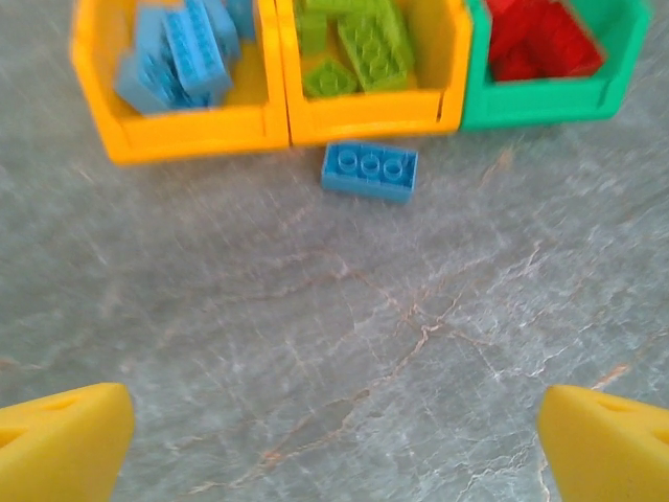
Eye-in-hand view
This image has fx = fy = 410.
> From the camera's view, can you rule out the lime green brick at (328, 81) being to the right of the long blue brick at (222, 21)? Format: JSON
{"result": "no"}
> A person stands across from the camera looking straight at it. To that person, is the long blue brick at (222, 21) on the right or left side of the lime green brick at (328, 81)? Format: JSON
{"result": "right"}
